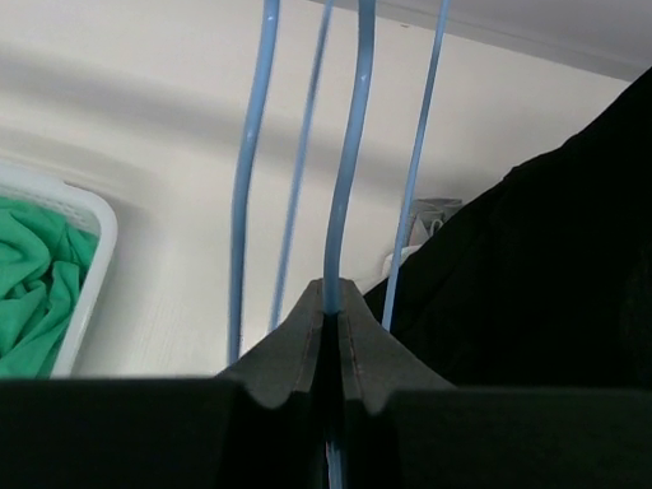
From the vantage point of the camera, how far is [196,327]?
0.504 meters

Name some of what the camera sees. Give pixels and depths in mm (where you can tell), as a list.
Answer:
- blue hanger wire (353, 113)
- black fabric (588, 265): 308 mm

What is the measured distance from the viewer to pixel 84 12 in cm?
57.1

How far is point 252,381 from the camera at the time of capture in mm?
78

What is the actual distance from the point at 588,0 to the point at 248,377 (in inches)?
22.88

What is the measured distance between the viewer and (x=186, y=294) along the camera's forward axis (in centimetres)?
51.0

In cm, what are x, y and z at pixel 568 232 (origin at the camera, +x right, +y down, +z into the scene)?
(16.5, -0.8, 33.4)

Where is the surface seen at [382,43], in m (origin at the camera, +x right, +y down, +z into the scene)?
(0.066, -0.232, 0.567)

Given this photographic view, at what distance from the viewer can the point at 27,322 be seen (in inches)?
15.75

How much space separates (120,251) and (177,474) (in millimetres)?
527

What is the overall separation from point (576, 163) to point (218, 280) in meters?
0.346

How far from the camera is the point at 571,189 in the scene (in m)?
0.337

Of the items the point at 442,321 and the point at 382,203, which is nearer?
the point at 442,321

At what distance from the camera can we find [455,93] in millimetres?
556

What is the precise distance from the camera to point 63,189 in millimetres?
421

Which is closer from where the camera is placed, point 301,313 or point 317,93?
point 301,313

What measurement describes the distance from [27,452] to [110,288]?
1.706 ft
